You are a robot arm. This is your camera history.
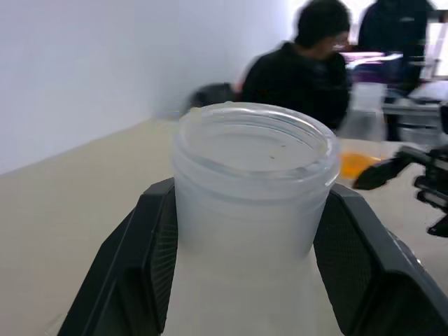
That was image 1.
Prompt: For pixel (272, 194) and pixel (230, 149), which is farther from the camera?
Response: pixel (230, 149)

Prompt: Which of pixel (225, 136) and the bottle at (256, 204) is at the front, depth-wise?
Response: the bottle at (256, 204)

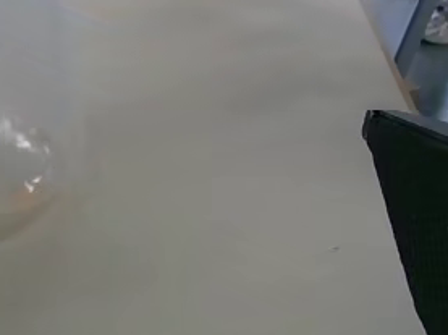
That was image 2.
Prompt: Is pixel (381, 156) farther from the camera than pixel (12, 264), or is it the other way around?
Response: pixel (12, 264)

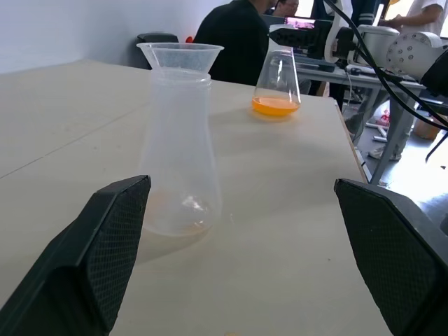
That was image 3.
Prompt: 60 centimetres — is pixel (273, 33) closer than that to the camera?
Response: yes

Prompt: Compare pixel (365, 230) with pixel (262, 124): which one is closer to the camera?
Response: pixel (365, 230)

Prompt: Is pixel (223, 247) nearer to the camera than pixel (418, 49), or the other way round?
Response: pixel (223, 247)

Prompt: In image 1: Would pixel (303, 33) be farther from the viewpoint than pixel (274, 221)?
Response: yes

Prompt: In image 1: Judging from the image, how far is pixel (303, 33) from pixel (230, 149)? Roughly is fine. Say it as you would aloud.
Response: one hundred three centimetres

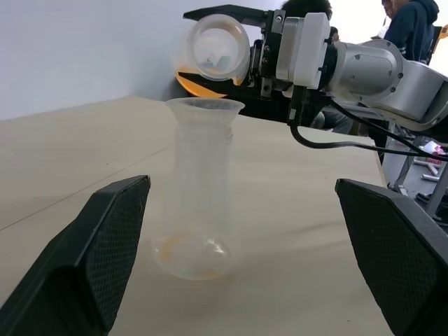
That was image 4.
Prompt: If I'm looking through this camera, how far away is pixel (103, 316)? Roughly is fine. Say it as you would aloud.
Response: six centimetres

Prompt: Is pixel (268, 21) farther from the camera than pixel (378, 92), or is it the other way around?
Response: pixel (378, 92)

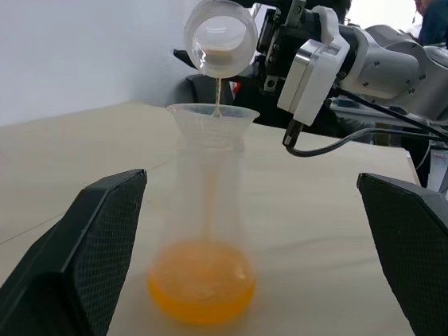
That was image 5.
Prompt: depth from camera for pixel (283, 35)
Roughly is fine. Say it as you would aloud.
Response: twenty-two centimetres

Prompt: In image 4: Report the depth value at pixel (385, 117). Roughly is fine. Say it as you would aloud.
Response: twenty-nine centimetres

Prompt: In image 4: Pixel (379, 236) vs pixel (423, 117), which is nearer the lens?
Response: pixel (379, 236)

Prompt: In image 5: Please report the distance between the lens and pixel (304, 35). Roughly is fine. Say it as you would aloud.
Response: twenty-two centimetres

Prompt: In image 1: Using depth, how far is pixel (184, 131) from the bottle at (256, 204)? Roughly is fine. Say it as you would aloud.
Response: three centimetres

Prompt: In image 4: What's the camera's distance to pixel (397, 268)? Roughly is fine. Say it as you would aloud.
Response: seven centimetres

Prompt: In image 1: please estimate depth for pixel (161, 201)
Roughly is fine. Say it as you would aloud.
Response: seven centimetres

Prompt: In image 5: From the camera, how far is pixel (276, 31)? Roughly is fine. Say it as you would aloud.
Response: twenty-two centimetres

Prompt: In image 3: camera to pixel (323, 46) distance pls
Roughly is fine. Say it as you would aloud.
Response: forty-one centimetres

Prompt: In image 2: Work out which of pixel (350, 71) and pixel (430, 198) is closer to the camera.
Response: pixel (430, 198)

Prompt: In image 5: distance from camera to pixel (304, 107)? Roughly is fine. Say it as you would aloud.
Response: nineteen centimetres

